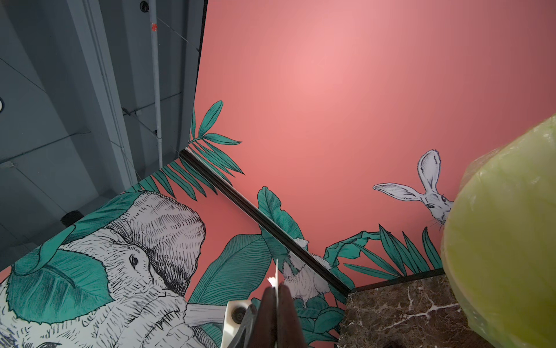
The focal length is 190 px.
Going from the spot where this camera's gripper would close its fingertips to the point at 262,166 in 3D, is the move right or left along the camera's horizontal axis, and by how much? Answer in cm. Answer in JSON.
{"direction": "left", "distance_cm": 4.7}

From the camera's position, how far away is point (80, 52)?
1.622 meters

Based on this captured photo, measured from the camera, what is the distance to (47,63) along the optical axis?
174.3 centimetres

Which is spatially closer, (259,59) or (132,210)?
(259,59)

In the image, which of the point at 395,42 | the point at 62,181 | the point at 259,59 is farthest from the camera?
the point at 62,181

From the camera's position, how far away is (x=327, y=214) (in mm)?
687

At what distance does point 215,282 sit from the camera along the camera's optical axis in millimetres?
681

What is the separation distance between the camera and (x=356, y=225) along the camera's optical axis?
25.61 inches

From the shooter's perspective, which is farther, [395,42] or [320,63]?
[320,63]

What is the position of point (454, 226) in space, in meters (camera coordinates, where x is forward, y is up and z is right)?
(0.252, -0.057, 0.232)

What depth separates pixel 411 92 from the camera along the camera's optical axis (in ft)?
1.314

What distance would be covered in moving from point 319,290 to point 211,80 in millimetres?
855

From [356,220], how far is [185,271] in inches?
23.41

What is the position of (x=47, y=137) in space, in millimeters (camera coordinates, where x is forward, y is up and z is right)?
(2079, 415, -2444)

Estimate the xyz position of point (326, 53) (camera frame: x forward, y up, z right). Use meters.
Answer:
(0.442, 0.265, 0.116)

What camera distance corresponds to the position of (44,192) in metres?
2.329

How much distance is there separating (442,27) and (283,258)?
0.790 meters

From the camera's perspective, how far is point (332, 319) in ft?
2.553

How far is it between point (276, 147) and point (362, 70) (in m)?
0.313

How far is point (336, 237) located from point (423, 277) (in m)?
0.278

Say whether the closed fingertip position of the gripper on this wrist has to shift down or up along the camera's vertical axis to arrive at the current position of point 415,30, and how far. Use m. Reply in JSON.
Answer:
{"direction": "up", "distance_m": 0.301}

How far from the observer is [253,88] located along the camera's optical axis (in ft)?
1.901

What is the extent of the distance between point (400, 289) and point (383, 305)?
0.244 feet

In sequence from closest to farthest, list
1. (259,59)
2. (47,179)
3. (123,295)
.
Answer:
1. (259,59)
2. (123,295)
3. (47,179)

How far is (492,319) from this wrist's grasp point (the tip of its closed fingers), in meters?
0.200

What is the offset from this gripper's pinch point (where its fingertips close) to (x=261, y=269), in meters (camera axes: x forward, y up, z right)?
(0.674, -0.284, -0.054)

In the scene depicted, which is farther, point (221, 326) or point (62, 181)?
point (62, 181)
